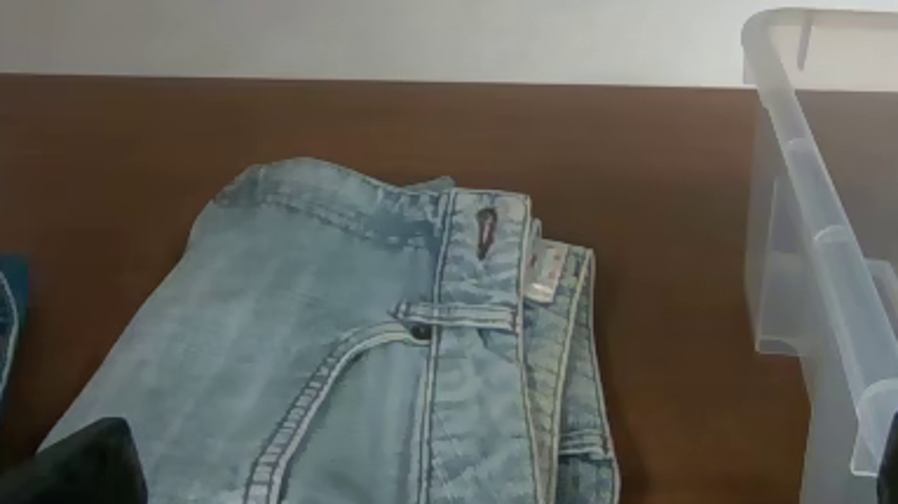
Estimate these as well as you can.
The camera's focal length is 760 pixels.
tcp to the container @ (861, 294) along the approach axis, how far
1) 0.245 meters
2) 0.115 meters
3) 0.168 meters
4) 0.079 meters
4
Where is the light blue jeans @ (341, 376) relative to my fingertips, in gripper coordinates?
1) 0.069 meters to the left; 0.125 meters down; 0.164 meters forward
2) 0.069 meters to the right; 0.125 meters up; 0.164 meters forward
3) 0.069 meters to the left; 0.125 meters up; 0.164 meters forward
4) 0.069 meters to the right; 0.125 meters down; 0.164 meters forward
1
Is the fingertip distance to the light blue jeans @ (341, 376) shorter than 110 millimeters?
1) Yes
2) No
2
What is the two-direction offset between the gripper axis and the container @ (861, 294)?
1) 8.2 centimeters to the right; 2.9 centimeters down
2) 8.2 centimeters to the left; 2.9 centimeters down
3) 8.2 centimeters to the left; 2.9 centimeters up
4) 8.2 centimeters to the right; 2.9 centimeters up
1
